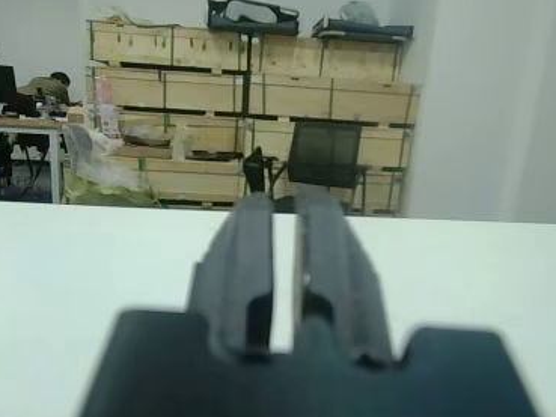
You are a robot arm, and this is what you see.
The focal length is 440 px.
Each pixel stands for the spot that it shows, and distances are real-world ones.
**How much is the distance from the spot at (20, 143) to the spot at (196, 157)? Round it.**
roughly 140 cm

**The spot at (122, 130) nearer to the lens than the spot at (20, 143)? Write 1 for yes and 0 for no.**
1

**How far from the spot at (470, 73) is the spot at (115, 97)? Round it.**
roughly 202 cm

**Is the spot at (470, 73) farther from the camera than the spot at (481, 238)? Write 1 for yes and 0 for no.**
1

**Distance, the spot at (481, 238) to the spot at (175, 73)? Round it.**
roughly 231 cm

